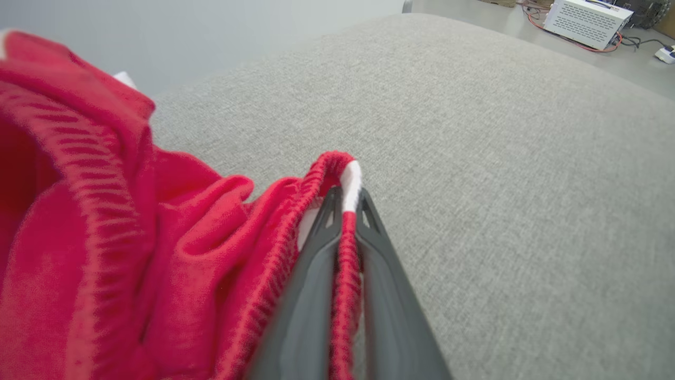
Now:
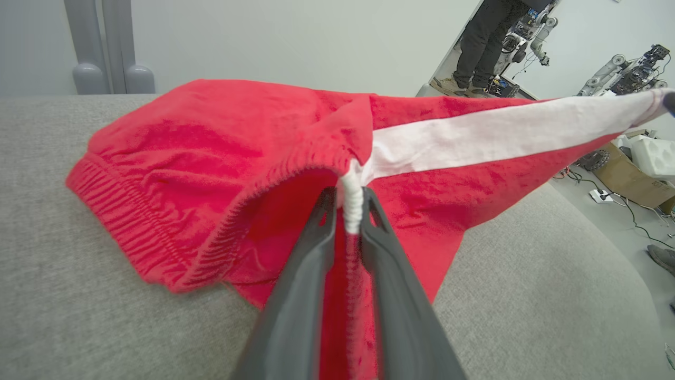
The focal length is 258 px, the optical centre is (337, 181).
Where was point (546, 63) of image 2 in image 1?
out of view
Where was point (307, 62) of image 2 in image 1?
[243, 35]
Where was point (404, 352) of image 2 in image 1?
on the gripper
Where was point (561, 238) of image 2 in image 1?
[620, 148]
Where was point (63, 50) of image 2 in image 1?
out of view
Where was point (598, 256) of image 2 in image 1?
out of view
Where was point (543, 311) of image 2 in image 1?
[599, 323]
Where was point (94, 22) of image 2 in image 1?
out of view
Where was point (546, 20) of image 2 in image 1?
out of view
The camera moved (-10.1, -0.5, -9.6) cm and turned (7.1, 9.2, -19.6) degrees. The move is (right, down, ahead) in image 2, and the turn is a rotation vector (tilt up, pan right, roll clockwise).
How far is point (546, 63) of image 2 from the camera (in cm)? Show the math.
In image 1: out of view, so can't triangulate
Depth by eye ≈ 249.0 cm
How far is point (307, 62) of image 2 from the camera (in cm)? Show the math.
In image 1: (243, 35)
Lens distortion: small
Without the rotation = (243, 35) rotated by (-7.1, -9.2, 19.6) degrees = (252, 38)
Parallax in x = 252 - 307 = -55 px
Pixels from centre = 252 - 337 = -85 px
Depth = (focal length · move right - pixels from centre · move ahead) / parallax = (258 · (-10.1) - (-85) · (-9.6)) / (-55) = (-2605.8 - 816) / (-55) = -3421.8 / (-55) = 62.2 cm
